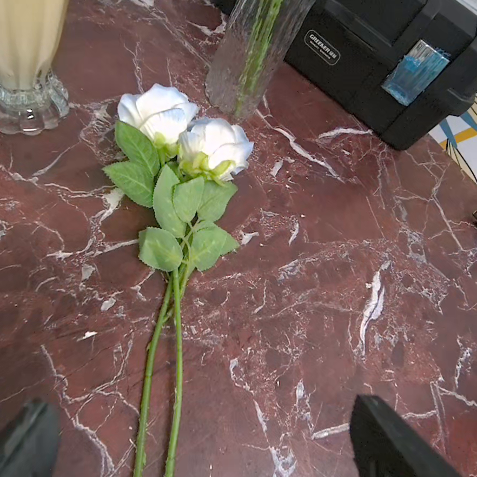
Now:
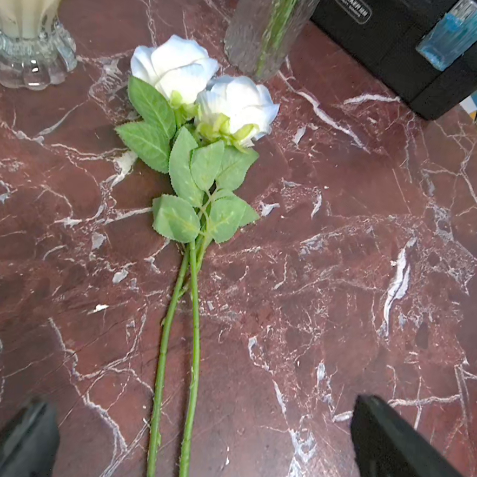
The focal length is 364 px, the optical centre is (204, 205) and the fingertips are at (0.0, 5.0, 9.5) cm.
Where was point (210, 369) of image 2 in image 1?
[193, 390]
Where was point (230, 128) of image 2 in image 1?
[209, 165]
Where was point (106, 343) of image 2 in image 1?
[95, 368]
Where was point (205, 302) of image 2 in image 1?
[188, 327]
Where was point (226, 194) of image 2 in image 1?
[208, 225]
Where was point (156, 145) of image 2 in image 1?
[141, 182]
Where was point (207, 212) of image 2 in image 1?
[190, 242]
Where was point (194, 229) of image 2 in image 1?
[177, 258]
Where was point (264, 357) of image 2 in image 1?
[245, 378]
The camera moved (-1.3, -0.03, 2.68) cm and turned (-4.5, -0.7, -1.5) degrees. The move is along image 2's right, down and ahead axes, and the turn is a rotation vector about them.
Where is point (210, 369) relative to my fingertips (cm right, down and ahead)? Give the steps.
In image 1: (193, 390)
Lens distortion: small
Corrected for the turn = (193, 390) rotated by (4.5, 0.7, 1.5) degrees = (193, 355)
Shift in x = 193 - 210 = -17 px
Pixels from centre = 193 - 204 = -11 px
Depth = (focal length * move right - pixels from centre * move ahead) / shift = (364 * (-1.3) - (-11) * 2.68) / (-17) = (-473.2 - (-29.48)) / (-17) = -443.72 / (-17) = 26.1 cm
Right of the camera ~ 0.4 cm
Down from the camera ~ 11.0 cm
Offset = (right, down, depth) - fingertips = (0.4, 11.0, 26.1) - (0.0, 5.0, 9.5) = (0.4, 6.0, 16.6) cm
Is that point where the fingertips would close? no
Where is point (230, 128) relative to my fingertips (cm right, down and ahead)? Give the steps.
In image 1: (209, 165)
Lens distortion: small
Corrected for the turn = (209, 165) rotated by (4.5, 0.7, 1.5) degrees = (215, 136)
Shift in x = 215 - 230 = -15 px
Pixels from centre = 215 - 204 = 11 px
Depth = (focal length * move right - pixels from centre * move ahead) / shift = (364 * (-1.3) - 11 * 2.68) / (-15) = (-473.2 - 29.48) / (-15) = -502.68 / (-15) = 33.5 cm
Right of the camera ~ 2.4 cm
Down from the camera ~ -6.6 cm
Offset = (right, down, depth) - fingertips = (2.4, -6.6, 33.5) - (0.0, 5.0, 9.5) = (2.4, -11.6, 24.0) cm
Is that point where the fingertips would close? no
